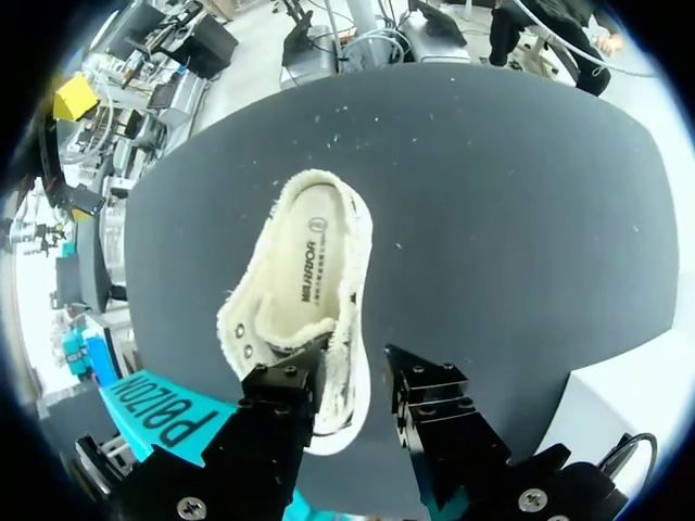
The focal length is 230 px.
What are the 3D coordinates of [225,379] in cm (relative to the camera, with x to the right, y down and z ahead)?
(-17.8, 15.5, 25.2)

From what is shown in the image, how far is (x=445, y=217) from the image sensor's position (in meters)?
0.181

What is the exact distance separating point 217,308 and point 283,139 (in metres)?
0.214

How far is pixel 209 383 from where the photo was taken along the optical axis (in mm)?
264

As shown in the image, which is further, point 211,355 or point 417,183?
point 211,355

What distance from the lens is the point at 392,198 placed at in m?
0.191

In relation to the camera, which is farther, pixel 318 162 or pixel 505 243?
pixel 318 162

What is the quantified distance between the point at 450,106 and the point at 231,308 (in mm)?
255

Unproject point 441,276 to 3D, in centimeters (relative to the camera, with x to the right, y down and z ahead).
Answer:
(7.4, 0.8, 18.5)

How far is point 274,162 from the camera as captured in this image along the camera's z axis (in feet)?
0.711

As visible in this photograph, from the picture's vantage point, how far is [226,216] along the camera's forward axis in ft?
0.770

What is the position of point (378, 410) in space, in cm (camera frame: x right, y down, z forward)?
(2.5, 15.0, 20.4)

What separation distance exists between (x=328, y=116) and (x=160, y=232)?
12.67 inches

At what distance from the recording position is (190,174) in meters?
0.254

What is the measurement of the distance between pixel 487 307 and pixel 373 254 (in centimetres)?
11.3

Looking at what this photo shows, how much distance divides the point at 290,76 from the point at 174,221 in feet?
2.625

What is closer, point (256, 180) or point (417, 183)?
point (417, 183)

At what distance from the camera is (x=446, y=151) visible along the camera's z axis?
0.177m

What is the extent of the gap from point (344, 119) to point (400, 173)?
8.3 cm

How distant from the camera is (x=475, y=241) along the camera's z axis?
0.176 metres

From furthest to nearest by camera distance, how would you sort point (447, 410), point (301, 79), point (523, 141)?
point (301, 79), point (523, 141), point (447, 410)

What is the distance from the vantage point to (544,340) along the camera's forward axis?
16.1cm

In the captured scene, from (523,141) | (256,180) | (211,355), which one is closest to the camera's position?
(523,141)
